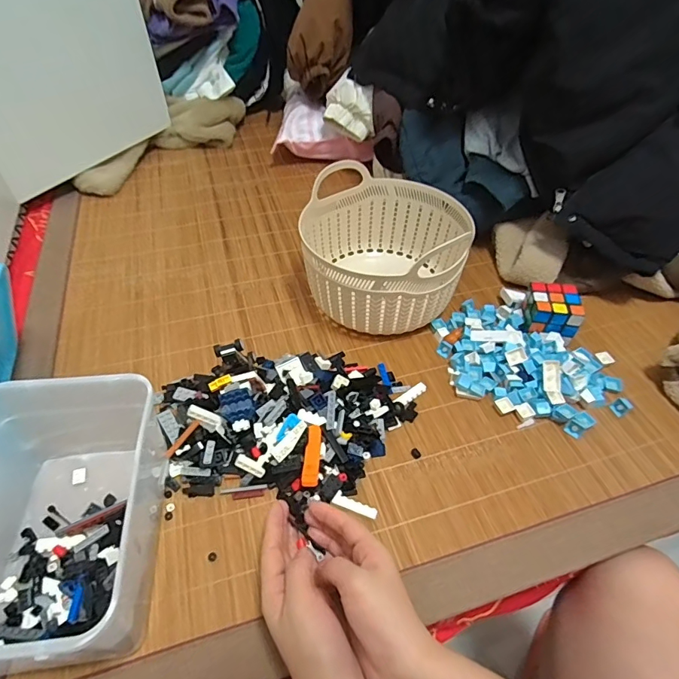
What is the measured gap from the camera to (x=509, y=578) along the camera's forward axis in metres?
0.415

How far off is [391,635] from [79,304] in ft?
1.953

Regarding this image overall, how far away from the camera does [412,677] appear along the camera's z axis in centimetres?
29.5

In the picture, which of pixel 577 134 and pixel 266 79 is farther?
pixel 266 79

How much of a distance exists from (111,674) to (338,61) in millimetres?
952

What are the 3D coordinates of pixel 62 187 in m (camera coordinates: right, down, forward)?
(-0.533, -0.294, 0.855)

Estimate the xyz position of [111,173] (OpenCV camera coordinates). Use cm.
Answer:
(-44.9, -32.8, 87.6)

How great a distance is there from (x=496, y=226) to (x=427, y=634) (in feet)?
2.023

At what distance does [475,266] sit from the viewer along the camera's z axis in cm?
72.9

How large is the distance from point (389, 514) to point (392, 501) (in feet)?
0.046

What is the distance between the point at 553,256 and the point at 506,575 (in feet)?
1.493

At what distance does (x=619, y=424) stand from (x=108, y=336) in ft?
2.175

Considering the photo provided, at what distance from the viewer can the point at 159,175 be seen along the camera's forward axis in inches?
35.81

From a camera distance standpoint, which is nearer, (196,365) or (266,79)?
(196,365)

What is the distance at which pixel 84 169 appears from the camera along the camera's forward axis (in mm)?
864

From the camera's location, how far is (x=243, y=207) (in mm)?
835

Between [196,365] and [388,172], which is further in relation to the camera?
[388,172]

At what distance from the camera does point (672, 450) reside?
0.503 m

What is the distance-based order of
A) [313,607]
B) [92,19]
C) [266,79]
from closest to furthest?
[313,607] → [92,19] → [266,79]

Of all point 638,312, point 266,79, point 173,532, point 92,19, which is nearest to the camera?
point 173,532

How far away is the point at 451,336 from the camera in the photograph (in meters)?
0.601

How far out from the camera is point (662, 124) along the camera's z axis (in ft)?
1.937

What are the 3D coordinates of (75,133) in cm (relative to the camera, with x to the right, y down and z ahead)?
(-49.2, -38.4, 82.8)
